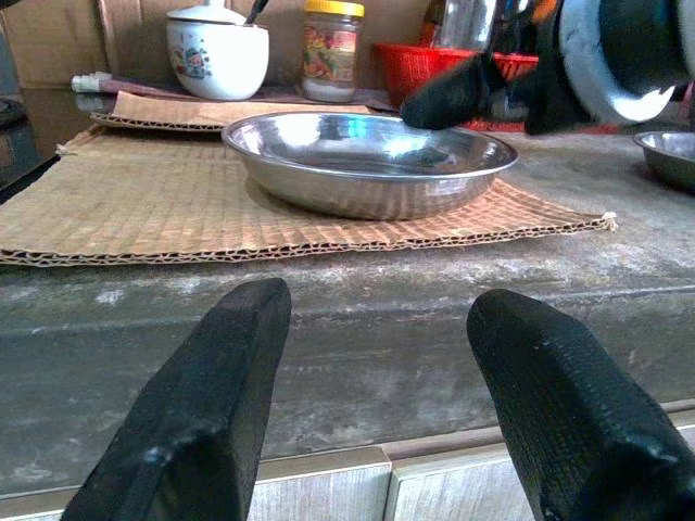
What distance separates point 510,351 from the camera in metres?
0.083

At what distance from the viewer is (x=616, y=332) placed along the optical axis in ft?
0.636

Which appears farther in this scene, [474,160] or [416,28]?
[416,28]

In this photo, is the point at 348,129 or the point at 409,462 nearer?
the point at 409,462

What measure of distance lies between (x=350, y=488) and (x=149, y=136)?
28.4cm

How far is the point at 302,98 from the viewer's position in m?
0.580

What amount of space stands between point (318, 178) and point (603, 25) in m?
0.125

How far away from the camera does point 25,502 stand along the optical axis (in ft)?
0.563

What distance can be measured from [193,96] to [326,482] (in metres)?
0.483

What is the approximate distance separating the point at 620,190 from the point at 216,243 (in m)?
0.289

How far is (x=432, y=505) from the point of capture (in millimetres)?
219

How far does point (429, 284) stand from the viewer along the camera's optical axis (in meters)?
0.177

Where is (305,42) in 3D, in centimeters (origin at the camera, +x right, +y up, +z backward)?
(-5.8, 27.3, -55.5)

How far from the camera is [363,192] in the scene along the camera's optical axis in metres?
0.193

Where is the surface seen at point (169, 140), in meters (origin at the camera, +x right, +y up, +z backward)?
(-0.137, 0.090, -0.334)

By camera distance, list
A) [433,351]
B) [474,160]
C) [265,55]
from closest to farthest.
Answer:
[433,351], [474,160], [265,55]

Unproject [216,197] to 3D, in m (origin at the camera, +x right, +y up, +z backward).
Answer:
(-0.071, 0.033, -0.233)

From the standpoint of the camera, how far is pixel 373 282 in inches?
6.83

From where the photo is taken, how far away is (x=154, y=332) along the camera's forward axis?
0.147 m

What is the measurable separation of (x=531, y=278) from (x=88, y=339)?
0.169 meters

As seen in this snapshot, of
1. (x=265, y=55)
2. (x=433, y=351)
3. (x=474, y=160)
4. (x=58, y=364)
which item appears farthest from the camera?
(x=265, y=55)

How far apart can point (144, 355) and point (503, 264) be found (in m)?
0.148

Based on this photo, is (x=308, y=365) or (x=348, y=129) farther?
(x=348, y=129)
